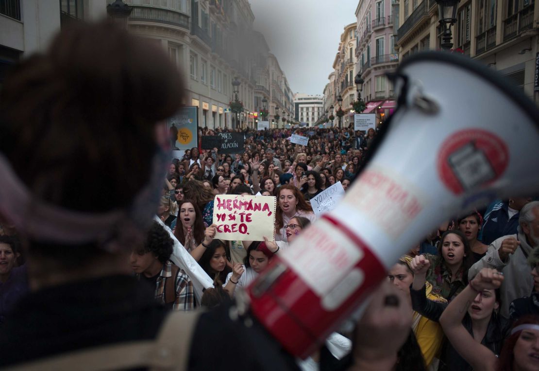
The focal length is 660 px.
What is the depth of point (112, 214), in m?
2.13
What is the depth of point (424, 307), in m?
3.72
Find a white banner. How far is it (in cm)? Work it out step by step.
Location: (188, 264)
Edges: (156, 216), (203, 289)
Size in pixels = √((203 - 156)² + (289 - 216)²) = 87 px
Physical size ≈ 57.7 cm
Depth = focal length × physical size / size in pixels = 660 × 57.7 / 87 = 437.7 cm
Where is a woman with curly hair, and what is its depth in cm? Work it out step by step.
Location: (162, 270)
Edges: (146, 234), (185, 310)
Size in pixels = √((185 - 146)² + (310 - 234)²) = 85 px
Physical size ≈ 54.1 cm
Depth = focal length × physical size / size in pixels = 660 × 54.1 / 85 = 420.1 cm
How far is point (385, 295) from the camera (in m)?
2.35
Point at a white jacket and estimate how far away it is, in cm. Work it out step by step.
Location: (510, 270)
Edges: (504, 237), (508, 317)
Size in pixels = √((508 - 504)² + (317 - 237)²) = 80 px
Physical size ≈ 52.0 cm
Depth = focal length × physical size / size in pixels = 660 × 52.0 / 80 = 429.0 cm
